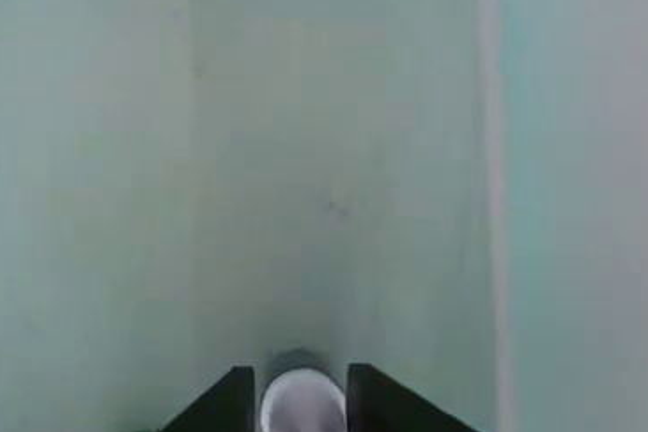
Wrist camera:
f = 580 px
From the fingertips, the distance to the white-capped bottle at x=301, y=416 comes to 6 mm.
